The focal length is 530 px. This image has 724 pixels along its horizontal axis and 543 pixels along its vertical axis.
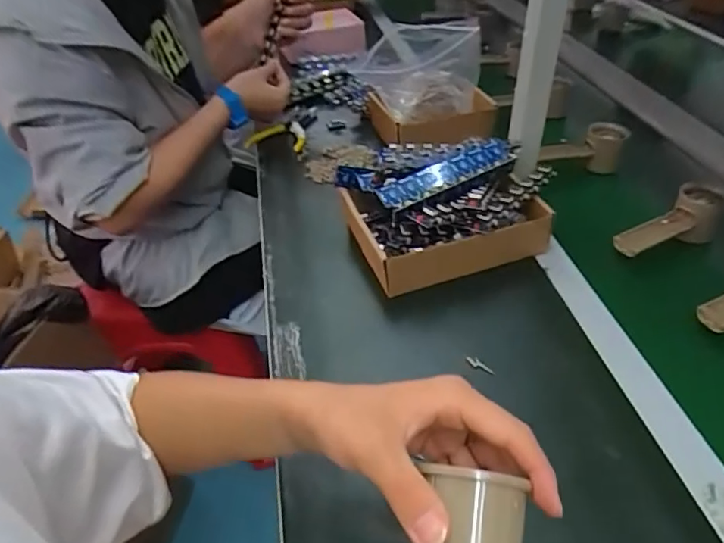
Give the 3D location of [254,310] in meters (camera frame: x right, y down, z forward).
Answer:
(-0.183, 0.069, 0.935)

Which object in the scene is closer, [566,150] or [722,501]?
[722,501]

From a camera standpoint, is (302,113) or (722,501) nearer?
(722,501)

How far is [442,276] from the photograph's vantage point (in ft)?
1.862

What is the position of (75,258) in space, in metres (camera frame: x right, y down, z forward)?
(-0.498, -0.020, 0.990)

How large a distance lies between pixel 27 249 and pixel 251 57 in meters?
1.154

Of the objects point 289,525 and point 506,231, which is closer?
point 289,525

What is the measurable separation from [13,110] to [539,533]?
70.0cm

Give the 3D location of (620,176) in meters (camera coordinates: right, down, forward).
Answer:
(0.375, -0.137, 0.735)

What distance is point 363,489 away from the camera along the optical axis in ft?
1.310

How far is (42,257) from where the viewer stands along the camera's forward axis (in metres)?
1.692

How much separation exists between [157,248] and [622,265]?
0.699m

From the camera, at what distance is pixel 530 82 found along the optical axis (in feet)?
2.002

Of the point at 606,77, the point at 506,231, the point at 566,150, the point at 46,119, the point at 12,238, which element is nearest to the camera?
the point at 506,231

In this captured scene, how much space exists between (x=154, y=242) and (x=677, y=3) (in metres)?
1.648

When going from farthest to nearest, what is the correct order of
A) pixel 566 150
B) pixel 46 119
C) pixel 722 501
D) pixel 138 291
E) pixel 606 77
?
pixel 606 77 > pixel 138 291 > pixel 566 150 > pixel 46 119 > pixel 722 501

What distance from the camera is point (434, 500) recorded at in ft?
0.712

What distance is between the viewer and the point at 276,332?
0.530 m

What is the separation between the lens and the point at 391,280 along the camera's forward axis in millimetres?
546

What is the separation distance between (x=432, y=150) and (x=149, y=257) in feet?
1.677

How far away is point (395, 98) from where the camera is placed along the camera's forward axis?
0.782m

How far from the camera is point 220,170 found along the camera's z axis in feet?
2.907

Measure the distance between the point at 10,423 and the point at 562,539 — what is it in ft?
1.156
